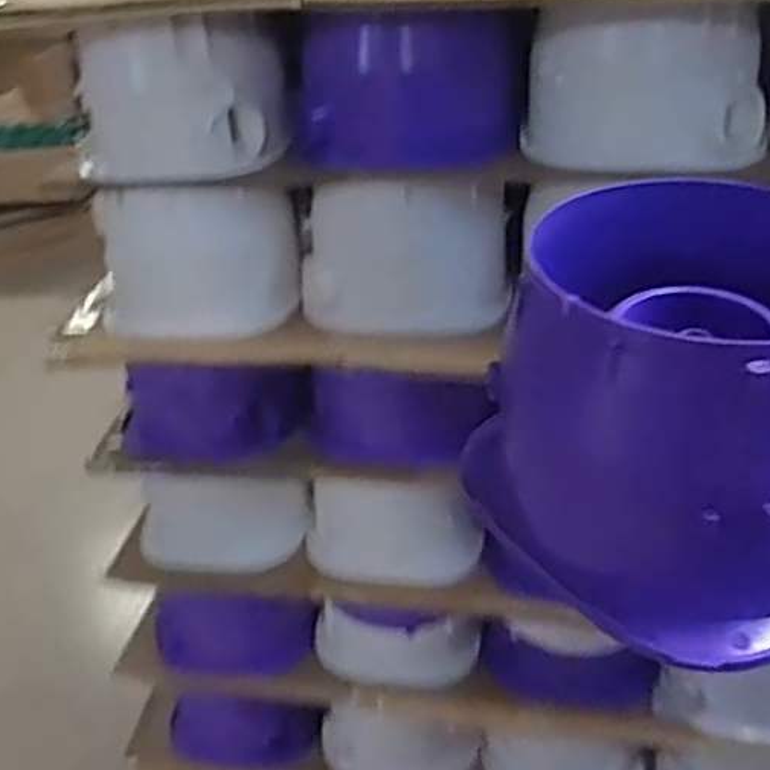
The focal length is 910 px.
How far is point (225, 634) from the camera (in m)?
0.723
